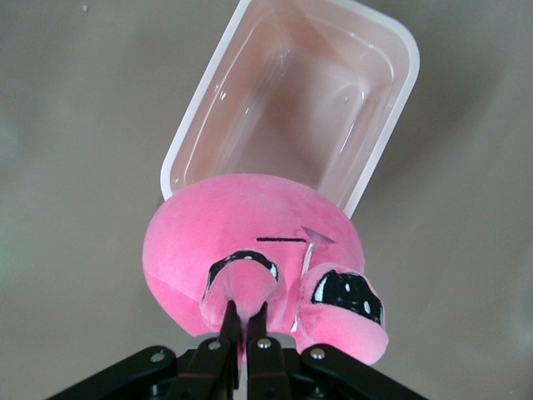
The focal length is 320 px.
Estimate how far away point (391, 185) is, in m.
0.519
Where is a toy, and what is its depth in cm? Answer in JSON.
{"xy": [251, 239], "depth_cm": 21.9}
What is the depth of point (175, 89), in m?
0.533
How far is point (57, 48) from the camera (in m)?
0.543
